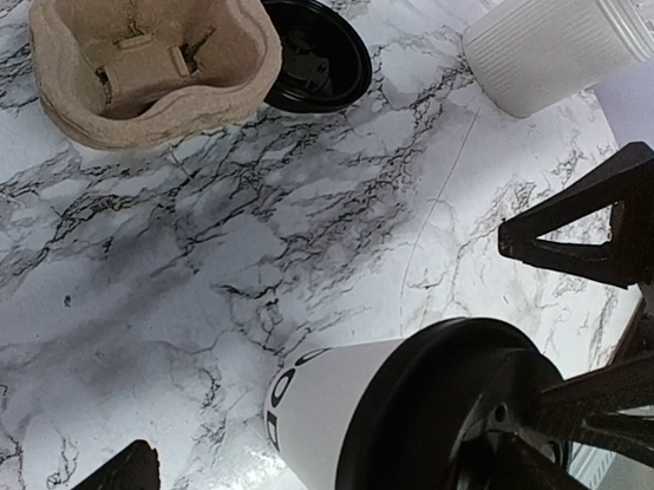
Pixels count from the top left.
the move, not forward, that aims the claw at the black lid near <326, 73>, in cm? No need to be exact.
0 cm to the right / 10 cm up
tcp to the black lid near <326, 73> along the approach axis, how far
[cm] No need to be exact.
about 20 cm
